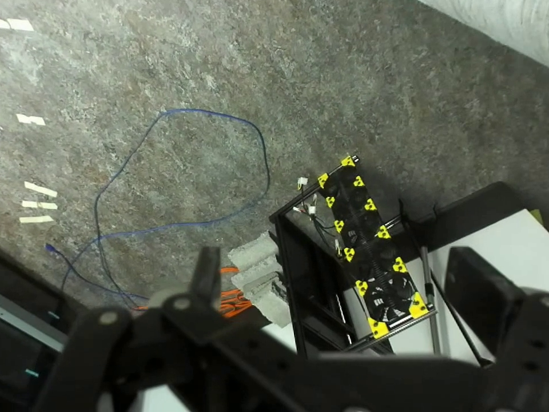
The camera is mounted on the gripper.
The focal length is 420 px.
please estimate depth for the surface at (150, 241)
In meters, please.
around 1.62 m

please estimate depth for the surface at (69, 163)
In meters, please.
around 1.38 m

please estimate depth for the surface at (135, 335)
In meters, please.
around 0.11 m

please estimate depth for the surface at (85, 238)
In meters, please.
around 1.59 m

please estimate depth for the surface at (391, 27)
In meters, please.
around 1.20 m

please estimate depth for the surface at (394, 252)
In meters, please.
around 1.10 m

Is the surface at (301, 54) out past 2.6 m from the camera?
no

